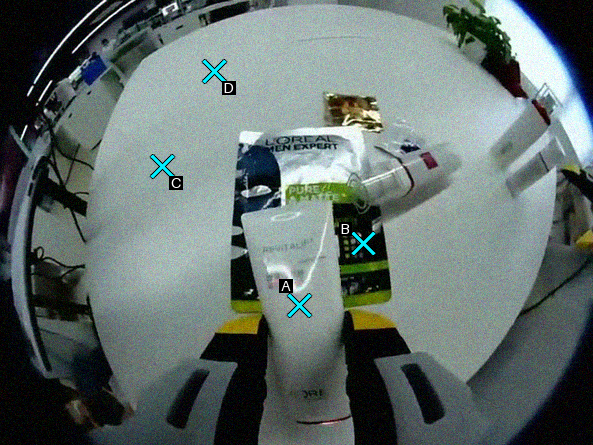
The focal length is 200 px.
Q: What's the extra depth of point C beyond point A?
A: 79 millimetres
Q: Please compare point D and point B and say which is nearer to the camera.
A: point B
